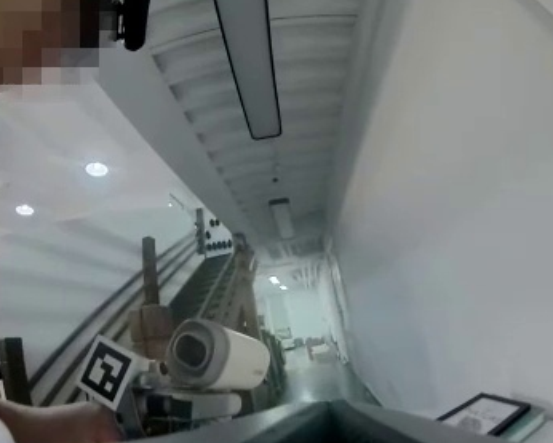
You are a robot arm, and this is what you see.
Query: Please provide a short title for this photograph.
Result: Tilted Indoor View Along a Corridor
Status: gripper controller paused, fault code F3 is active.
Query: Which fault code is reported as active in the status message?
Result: The active fault code is F3.
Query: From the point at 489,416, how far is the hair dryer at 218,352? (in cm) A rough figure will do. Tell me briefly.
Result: Best guess: 59 centimeters.
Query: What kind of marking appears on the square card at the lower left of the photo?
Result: A black-and-white fiducial marker pattern
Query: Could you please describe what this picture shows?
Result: The picture shows a tilted indoor view along a pale corridor with ceiling lights, with a staircase to the left and a white, rounded object with a dark opening in the foreground.
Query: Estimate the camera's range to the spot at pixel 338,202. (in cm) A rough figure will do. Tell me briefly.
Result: Depth: 264 centimeters.
